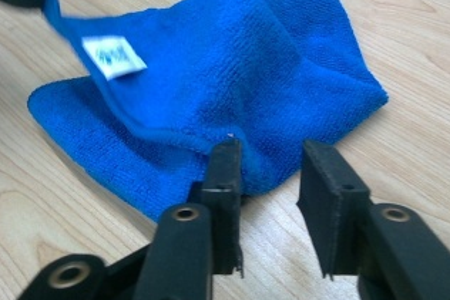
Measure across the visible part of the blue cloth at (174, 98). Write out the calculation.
Real size ≈ 19.1 cm
Endpoints: (30, 110), (378, 83)
Apparent size = √((378 - 30)² + (110 - 83)²) = 349 px
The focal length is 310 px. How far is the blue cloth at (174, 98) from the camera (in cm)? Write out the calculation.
Distance = focal length × real size / apparent size = 310 × 19.1 / 349 = 17.0 cm
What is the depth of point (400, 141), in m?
0.164
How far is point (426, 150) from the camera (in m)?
0.160
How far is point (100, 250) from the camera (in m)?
0.142
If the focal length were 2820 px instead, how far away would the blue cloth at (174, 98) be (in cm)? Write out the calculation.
Distance = focal length × real size / apparent size = 2820 × 19.1 / 349 = 154.3 cm
